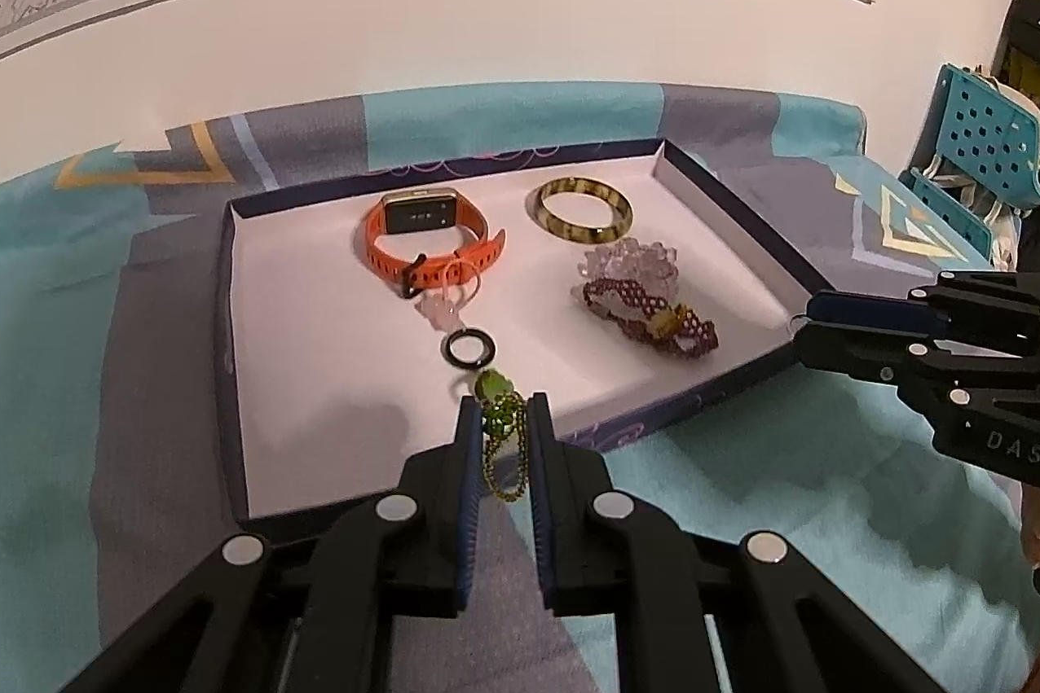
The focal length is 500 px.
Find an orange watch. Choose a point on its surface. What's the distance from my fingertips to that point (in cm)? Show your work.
Where the fingertips would meet: pixel (498, 413), depth ≈ 13.1 cm
Orange watch: pixel (435, 207), depth ≈ 27.4 cm
Forward = object depth − fingertip depth = 27.4 − 13.1 = 14.3 cm
Right of the fingertips ≈ -3.5 cm
Down from the fingertips ≈ -7.7 cm
Total distance = √(forward² + right² + down²) = √(14.3² + (-3.5)² + (-7.7)²) = 16.6 cm
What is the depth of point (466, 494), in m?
0.081
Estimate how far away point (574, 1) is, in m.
0.339
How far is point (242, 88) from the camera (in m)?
0.293
